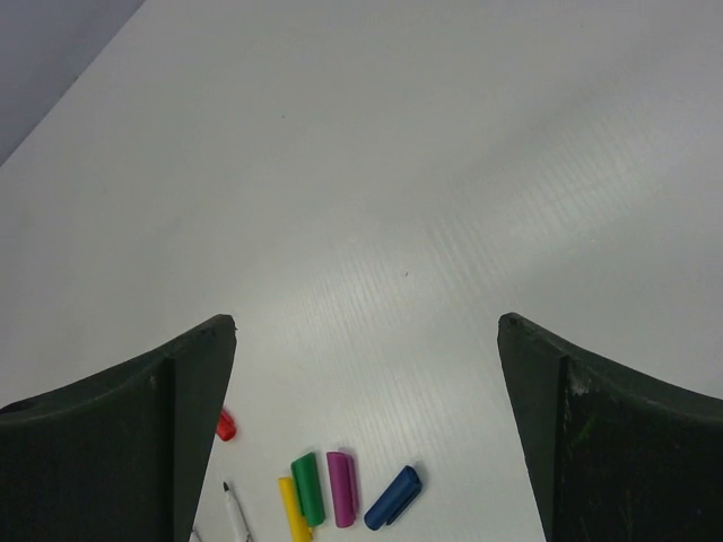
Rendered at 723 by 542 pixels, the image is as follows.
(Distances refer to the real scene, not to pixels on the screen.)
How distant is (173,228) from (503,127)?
283 mm

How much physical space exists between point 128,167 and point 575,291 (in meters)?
0.418

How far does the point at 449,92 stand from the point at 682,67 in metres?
0.117

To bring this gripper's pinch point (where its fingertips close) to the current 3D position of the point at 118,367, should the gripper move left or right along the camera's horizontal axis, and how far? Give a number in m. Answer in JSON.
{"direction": "left", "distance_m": 0.056}

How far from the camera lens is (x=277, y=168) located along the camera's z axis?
0.330 meters

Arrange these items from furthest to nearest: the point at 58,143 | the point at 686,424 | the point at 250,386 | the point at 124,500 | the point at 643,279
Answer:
the point at 58,143, the point at 250,386, the point at 643,279, the point at 124,500, the point at 686,424

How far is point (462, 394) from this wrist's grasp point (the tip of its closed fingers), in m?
0.113

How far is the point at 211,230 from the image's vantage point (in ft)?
1.173

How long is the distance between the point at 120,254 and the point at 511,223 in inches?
14.20

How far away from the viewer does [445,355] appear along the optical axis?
24.6cm

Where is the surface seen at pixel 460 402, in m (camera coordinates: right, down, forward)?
(0.049, 0.068, 0.238)

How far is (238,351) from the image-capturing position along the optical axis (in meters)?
0.324

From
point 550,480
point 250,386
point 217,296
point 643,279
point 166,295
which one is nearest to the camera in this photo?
point 550,480

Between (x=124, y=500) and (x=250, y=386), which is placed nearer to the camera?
(x=124, y=500)

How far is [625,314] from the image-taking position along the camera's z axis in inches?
8.08

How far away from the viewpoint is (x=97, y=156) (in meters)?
0.466

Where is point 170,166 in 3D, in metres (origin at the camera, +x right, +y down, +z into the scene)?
(-0.180, -0.100, 0.399)

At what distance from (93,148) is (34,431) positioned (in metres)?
0.509

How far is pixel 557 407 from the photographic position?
0.104m

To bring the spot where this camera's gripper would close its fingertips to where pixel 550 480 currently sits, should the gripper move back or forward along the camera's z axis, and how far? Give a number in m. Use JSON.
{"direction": "back", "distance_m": 0.041}

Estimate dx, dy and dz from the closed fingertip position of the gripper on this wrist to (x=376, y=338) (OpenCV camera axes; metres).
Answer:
(0.006, 0.021, 0.119)

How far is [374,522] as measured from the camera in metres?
0.244

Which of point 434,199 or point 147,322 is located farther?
point 147,322

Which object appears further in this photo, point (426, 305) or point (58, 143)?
point (58, 143)

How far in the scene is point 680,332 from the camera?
0.194 m

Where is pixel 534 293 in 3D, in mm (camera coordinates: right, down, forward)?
(85, 8, 227)

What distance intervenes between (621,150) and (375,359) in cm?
17.2
